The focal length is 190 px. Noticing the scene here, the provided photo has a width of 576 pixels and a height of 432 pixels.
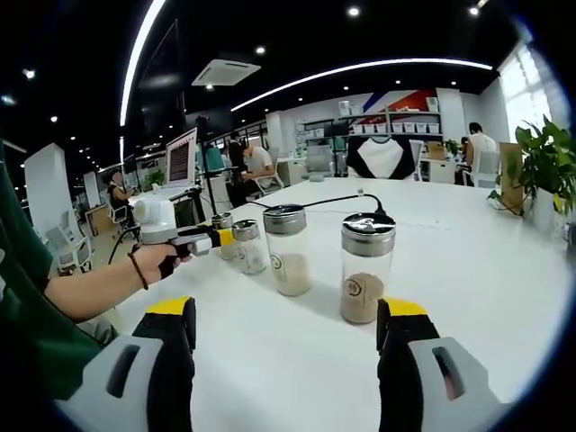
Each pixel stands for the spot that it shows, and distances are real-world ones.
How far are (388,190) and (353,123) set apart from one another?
4.79 m

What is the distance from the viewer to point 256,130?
589.6cm

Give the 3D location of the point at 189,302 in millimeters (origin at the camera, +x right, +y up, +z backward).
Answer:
(-59, -53, -97)

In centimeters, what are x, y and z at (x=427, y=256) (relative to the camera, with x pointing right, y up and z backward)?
(25.4, -7.3, -26.8)

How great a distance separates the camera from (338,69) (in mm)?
2821

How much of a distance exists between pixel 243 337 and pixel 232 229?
0.17m

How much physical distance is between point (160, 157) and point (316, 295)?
6.26 m

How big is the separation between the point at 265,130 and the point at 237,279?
6325 millimetres

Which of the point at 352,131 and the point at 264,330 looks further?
the point at 352,131

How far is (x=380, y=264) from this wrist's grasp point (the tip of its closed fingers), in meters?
0.08

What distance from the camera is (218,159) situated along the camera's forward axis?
5.746ft

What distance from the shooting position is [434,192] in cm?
61.4

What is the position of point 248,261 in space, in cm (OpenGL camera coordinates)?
(-6.1, -7.5, -30.4)

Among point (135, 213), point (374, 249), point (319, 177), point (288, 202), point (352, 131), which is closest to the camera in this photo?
point (374, 249)

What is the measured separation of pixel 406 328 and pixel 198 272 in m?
0.36

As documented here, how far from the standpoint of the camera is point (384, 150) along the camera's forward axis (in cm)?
107.6

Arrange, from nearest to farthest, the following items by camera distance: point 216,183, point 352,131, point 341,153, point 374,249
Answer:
point 374,249 < point 216,183 < point 341,153 < point 352,131

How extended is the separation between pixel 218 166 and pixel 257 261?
1.70 metres

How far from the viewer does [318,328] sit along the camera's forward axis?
19.1cm

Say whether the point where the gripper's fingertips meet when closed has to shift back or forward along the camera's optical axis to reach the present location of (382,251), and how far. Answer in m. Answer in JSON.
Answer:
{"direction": "forward", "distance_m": 0.023}

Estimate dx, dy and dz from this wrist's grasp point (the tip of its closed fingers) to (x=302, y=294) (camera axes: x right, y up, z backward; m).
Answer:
(0.013, -0.056, -0.125)

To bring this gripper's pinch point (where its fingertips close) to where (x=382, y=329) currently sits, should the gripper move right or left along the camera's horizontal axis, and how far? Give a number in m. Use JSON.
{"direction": "right", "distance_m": 0.041}

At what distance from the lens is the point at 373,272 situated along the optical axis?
6.25 inches

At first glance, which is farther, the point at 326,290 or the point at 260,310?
the point at 326,290

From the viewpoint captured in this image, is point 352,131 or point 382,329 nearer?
point 382,329

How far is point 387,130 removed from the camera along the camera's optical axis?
385.9 centimetres

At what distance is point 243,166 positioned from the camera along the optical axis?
2.26 m
